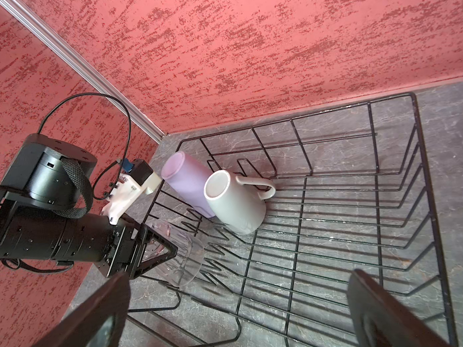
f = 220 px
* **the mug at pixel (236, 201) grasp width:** 3.2in
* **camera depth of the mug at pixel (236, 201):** 14.1in
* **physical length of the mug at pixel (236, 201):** 4.7in
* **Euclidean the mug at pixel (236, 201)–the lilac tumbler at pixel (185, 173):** 4.4in
